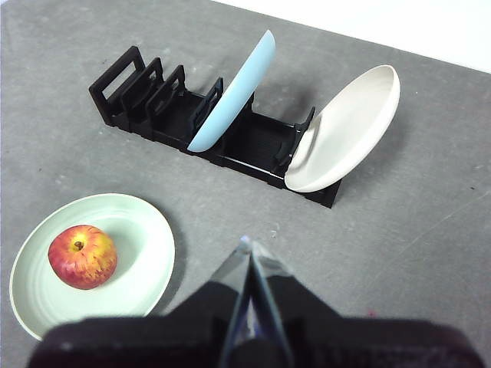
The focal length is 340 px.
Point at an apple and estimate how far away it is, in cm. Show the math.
Pixel: (82, 257)
Endpoints: (64, 231), (103, 282)
Size in the image = √((103 − 64)² + (282 − 231)²) = 64 px
Real size ≈ 7.6 cm
Depth = focal length × real size ÷ size in the image = 340 × 7.6 ÷ 64 = 40.4 cm
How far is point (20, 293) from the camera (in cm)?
41.3
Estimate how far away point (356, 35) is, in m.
0.729
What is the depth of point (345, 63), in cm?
68.3
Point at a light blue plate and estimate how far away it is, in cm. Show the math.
Pixel: (249, 76)
Endpoints: (198, 151), (274, 40)
Size in the image = √((274 − 198)² + (151 − 40)²) = 135 px
Real size ≈ 17.3 cm
Depth = focal length × real size ÷ size in the image = 340 × 17.3 ÷ 135 = 43.6 cm
